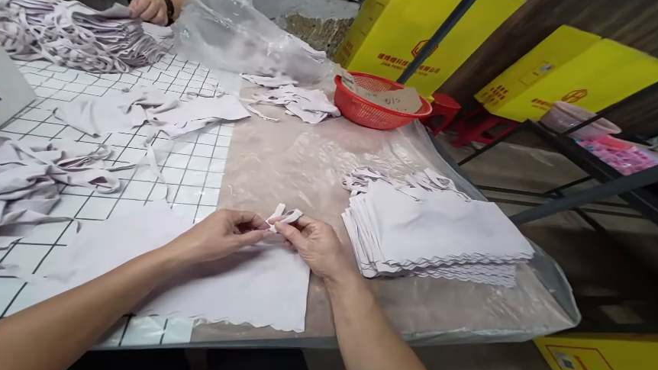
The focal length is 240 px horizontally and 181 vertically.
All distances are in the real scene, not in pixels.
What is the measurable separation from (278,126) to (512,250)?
21.70 inches

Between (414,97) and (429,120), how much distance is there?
172.3cm

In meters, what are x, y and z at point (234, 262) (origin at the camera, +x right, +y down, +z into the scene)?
(-0.126, 0.136, 0.304)

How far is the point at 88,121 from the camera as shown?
1.213 ft

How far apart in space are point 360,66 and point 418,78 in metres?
0.418

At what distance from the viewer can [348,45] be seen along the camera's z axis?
5.304 feet

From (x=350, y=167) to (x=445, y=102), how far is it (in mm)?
2105

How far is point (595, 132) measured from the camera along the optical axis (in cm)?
148.0

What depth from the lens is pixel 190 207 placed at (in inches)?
13.58

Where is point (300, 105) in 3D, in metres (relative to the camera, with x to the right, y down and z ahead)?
(-0.082, -0.288, 0.659)

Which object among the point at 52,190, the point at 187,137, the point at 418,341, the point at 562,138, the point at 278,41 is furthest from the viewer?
the point at 562,138

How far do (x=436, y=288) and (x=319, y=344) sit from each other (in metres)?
0.226

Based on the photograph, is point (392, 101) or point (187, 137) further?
point (392, 101)

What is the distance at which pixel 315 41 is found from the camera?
172.6cm

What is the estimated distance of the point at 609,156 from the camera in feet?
4.402

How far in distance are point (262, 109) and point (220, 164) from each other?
0.962 ft

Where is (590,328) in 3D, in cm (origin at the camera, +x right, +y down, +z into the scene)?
(111.7, 84.0, 132.7)

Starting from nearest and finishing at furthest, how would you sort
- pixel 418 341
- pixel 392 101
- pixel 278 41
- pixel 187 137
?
pixel 418 341 → pixel 187 137 → pixel 278 41 → pixel 392 101

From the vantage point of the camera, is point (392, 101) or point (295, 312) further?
point (392, 101)

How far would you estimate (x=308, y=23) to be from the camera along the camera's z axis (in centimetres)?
163.6

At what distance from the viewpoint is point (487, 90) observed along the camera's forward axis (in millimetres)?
2300

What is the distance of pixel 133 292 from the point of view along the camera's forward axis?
206 mm

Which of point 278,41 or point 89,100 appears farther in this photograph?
point 278,41
